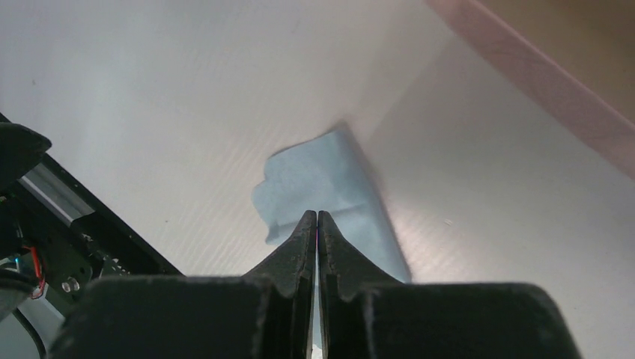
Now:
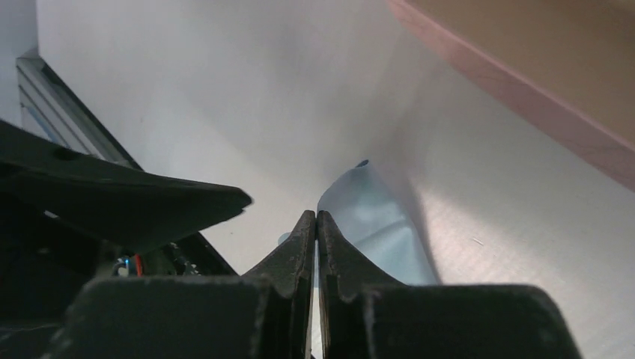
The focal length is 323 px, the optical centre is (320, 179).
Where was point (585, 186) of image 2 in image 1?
[547, 167]
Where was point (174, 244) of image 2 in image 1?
[87, 236]
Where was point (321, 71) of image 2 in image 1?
[282, 36]
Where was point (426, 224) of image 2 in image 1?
[393, 205]
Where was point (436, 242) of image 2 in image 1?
[403, 224]
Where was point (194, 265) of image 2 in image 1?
[116, 260]
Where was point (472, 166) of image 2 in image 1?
[444, 146]
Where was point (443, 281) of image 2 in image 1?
[407, 262]
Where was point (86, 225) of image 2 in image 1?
out of view
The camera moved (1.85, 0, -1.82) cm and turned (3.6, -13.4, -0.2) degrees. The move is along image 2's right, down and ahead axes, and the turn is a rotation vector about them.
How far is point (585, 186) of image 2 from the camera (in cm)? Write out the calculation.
Same point in image 1: (547, 167)
Lens distortion: small
With the camera's turn undone = (547, 167) rotated by (-3.6, 13.4, 0.2) degrees = (685, 188)
Parallax in x = 685 - 585 = 100 px
Pixels from centre = 685 - 320 = 365 px
Depth = (focal length * move right - pixels from centre * move ahead) / parallax = (323 * 1.85 - 365 * (-1.82)) / 100 = (597.55 - (-664.3)) / 100 = 1261.85 / 100 = 12.6 cm
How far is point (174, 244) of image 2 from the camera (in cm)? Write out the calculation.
Same point in image 1: (87, 236)
Lens distortion: small
With the camera's turn undone = (87, 236) rotated by (-3.6, 13.4, 0.2) degrees = (185, 248)
Parallax in x = 185 - 174 = 11 px
Pixels from centre = 185 - 320 = -135 px
Depth = (focal length * move right - pixels from centre * move ahead) / parallax = (323 * 1.85 - (-135) * (-1.82)) / 11 = (597.55 - 245.7) / 11 = 351.85 / 11 = 32.0 cm
